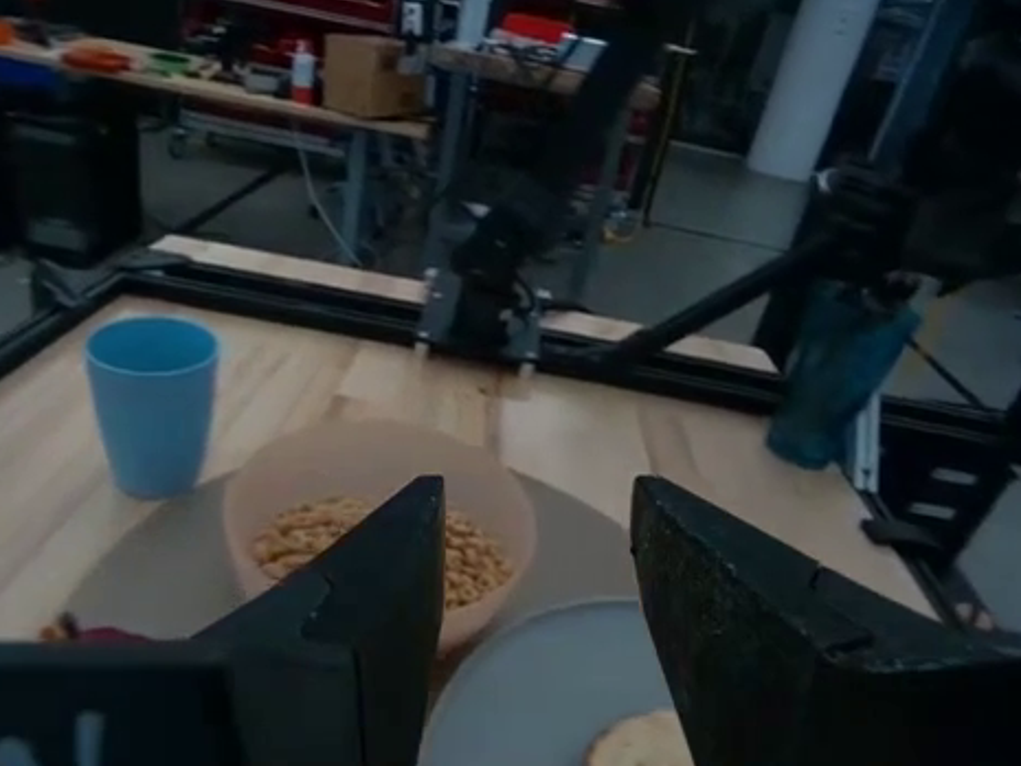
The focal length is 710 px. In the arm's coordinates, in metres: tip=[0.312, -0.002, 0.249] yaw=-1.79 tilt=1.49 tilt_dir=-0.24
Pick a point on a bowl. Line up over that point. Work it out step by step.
Bowl: pixel (345, 459)
Spot straight below the gripper: below the image
Gap right in the image ~ -0.068 m
Gap up in the image ~ 0.314 m
Image right, in the arm's axes = (cos(yaw), sin(yaw)) = (cos(-1.79), sin(-1.79)) = (-0.217, -0.976)
Image up, in the arm's axes = (-sin(yaw), cos(yaw)) = (0.976, -0.217)
Move = gap right * image right + gap up * image up = -0.068 * (-0.217, -0.976) + 0.314 * (0.976, -0.217) = (0.321, -0.002) m
Goal = tip + move = (0.312, -0.002) + (0.321, -0.002) = (0.633, -0.004) m
Distance to move = sqrt(0.321**2 + (-0.002)**2) = 0.321 m
Lined up already (within 0.02 m)? 0.321 >= 0.02, so no
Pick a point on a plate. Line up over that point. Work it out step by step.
Plate: pixel (556, 679)
Spot straight below the gripper: below the image
Gap right in the image ~ 0.075 m
Gap up in the image ~ 0.201 m
Image right, in the arm's axes = (cos(yaw), sin(yaw)) = (cos(-1.79), sin(-1.79)) = (-0.217, -0.976)
Image up, in the arm's axes = (-sin(yaw), cos(yaw)) = (0.976, -0.217)
Move = gap right * image right + gap up * image up = 0.075 * (-0.217, -0.976) + 0.201 * (0.976, -0.217) = (0.180, -0.117) m
Goal = tip + move = (0.312, -0.002) + (0.180, -0.117) = (0.492, -0.119) m
Distance to move = sqrt(0.180**2 + (-0.117)**2) = 0.215 m
Lined up already (within 0.02 m)? 0.215 >= 0.02, so no
